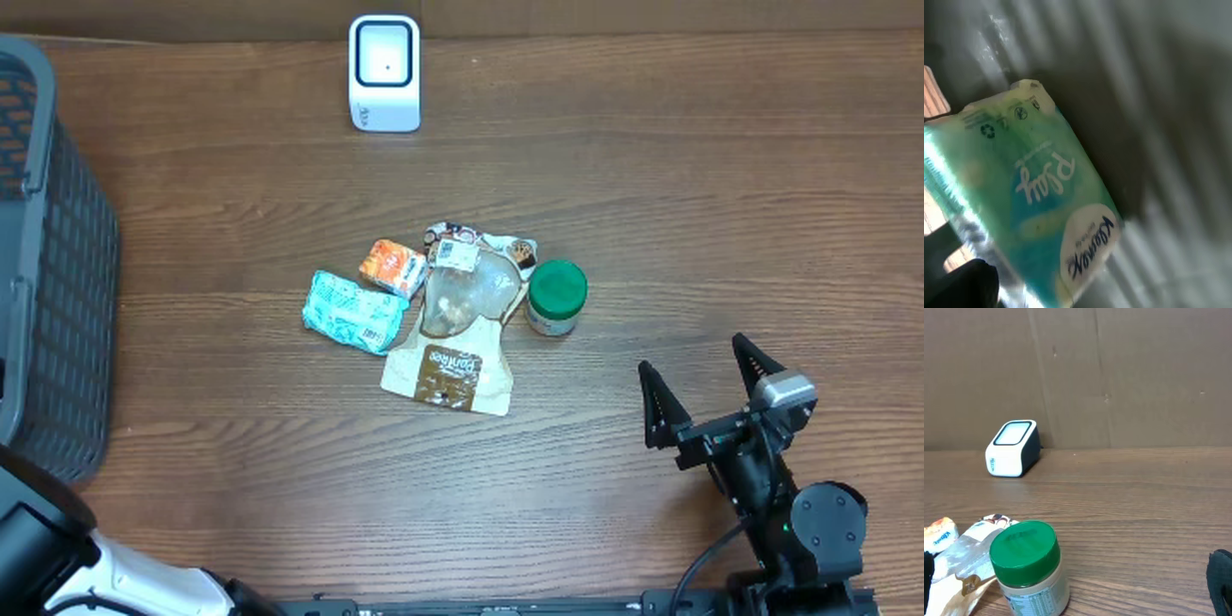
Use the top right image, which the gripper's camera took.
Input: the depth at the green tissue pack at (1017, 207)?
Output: Its depth is about 3.7 inches.
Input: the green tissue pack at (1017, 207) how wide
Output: 2.8 inches, roughly.
